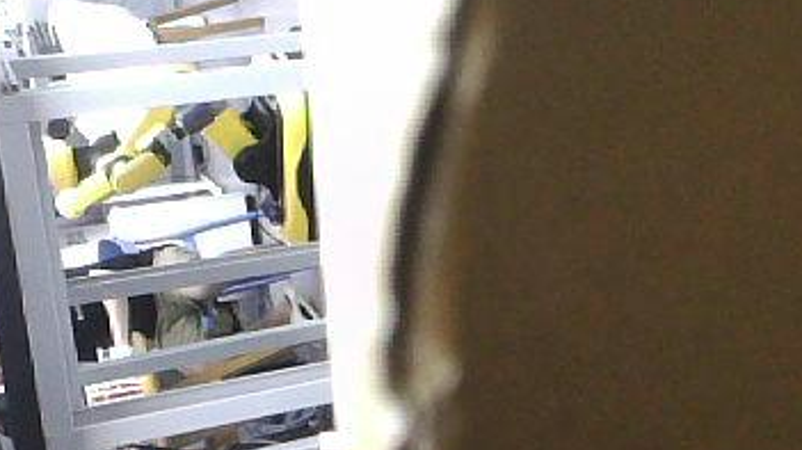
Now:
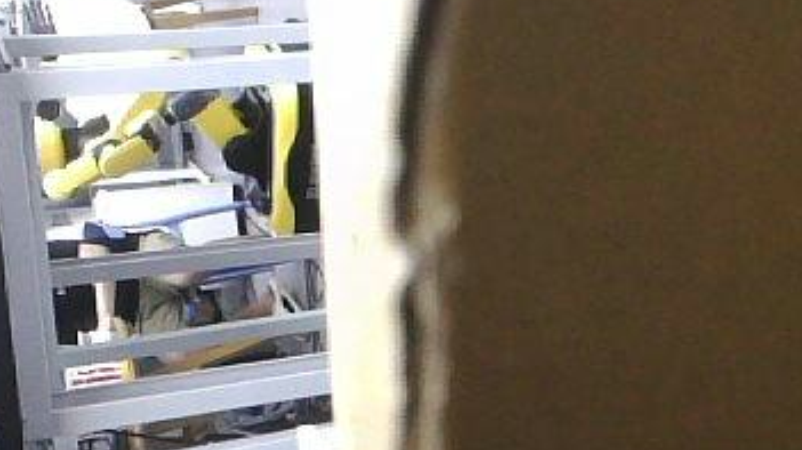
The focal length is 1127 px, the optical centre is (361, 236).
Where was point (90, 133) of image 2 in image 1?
[101, 151]
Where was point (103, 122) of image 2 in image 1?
[114, 139]
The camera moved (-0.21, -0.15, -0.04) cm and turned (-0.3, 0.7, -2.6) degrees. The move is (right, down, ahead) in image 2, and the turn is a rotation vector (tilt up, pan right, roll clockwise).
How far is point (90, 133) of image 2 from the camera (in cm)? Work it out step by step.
Match in image 1: (101, 151)
Lens distortion: small
Without the rotation = (101, 151) rotated by (0.3, -0.7, 2.6) degrees = (91, 133)
Disparity in x = 91 − 90 = 1 px, too small to triangulate
Estimated depth ≈ 356.1 cm
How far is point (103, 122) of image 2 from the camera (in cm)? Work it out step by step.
Match in image 1: (114, 139)
Lens distortion: small
Without the rotation = (114, 139) rotated by (0.3, -0.7, 2.6) degrees = (104, 121)
Disparity in x = 104 − 103 = 1 px, too small to triangulate
Estimated depth ≈ 353.9 cm
